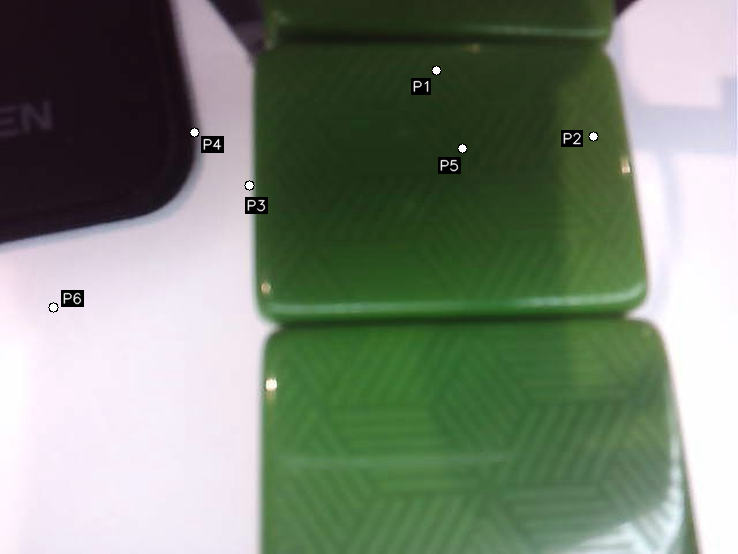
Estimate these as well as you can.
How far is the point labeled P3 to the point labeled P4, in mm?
approximately 15 millimeters

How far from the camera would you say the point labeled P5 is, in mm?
approximately 59 millimeters

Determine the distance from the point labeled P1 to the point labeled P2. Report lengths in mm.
approximately 20 millimeters

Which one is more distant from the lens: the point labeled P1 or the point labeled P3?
the point labeled P3

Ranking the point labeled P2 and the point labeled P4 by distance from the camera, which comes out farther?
the point labeled P4

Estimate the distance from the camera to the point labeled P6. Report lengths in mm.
approximately 97 millimeters

